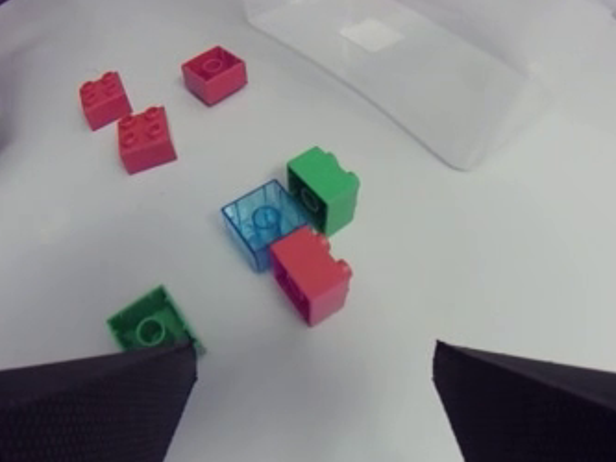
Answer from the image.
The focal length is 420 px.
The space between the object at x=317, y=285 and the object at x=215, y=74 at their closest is 4.9 inches.
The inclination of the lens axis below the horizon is 59°.
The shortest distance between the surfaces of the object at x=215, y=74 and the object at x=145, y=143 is 1.1 inches.
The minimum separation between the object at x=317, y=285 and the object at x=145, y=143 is 3.9 inches.
